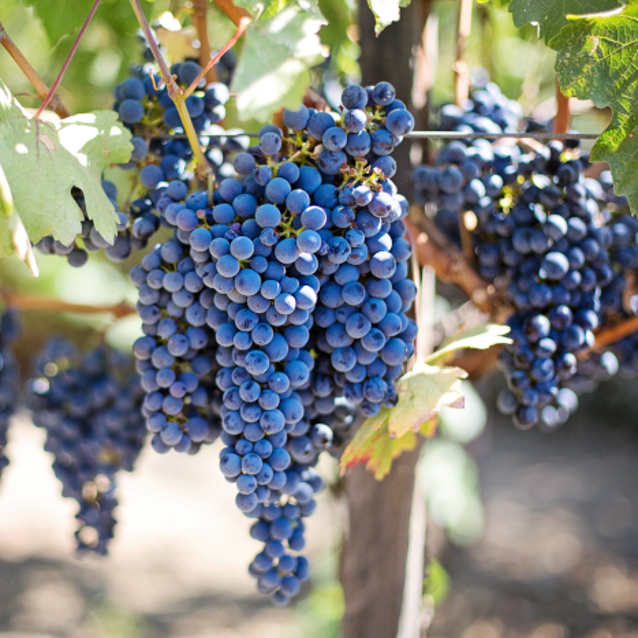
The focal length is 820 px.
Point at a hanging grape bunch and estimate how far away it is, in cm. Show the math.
Location: (88, 429)
Edges: (71, 344), (104, 552)
Span in the image = sqrt((104 - 71)^2 + (552 - 344)^2) = 211 px
Actual span ≈ 14.6 cm
Distance from the camera = focal length * actual span / span in the image = 820 * 14.6 / 211 = 56.7 cm
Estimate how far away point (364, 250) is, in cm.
37.8
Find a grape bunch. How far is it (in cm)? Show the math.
Location: (287, 309)
Edges: (258, 588), (349, 88)
Span in the image = sqrt((349 - 258)^2 + (588 - 88)^2) = 508 px
Actual span ≈ 23.8 cm
Distance from the camera = focal length * actual span / span in the image = 820 * 23.8 / 508 = 38.4 cm
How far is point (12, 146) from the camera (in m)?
0.37
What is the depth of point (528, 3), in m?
0.41
